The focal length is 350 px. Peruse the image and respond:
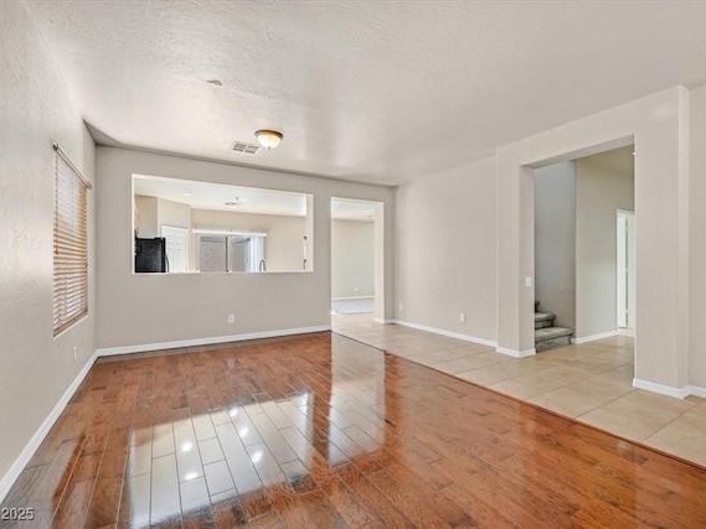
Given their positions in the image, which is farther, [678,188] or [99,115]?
[99,115]

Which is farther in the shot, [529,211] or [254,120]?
[529,211]

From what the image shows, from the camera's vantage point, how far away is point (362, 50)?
247cm

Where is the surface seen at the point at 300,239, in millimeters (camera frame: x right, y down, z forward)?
(-1553, -745, 10518)

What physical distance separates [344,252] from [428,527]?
9.85m

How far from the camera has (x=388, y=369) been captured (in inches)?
156

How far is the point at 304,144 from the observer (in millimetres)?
4411

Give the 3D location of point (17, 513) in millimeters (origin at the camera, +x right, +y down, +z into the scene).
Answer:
(-1615, 1204, 1722)

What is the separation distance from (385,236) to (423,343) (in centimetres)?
252

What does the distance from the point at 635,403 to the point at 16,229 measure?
4.61 m

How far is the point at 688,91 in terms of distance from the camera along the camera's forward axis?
3018 millimetres

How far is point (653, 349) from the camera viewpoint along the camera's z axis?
3.11 meters

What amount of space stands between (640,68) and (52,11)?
13.4 feet

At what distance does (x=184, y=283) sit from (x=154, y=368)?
1.38 meters

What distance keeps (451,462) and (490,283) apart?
3.37 m

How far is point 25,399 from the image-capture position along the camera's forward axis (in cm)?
216

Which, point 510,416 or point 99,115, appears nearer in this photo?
point 510,416

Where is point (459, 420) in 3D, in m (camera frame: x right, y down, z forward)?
(0.82, 1.20, 2.66)

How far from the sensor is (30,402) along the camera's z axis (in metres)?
2.24

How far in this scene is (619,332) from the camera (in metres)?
5.69

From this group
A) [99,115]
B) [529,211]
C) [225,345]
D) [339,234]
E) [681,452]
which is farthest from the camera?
[339,234]

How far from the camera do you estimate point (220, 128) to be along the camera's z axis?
3908mm

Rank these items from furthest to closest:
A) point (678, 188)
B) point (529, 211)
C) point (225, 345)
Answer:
point (225, 345)
point (529, 211)
point (678, 188)
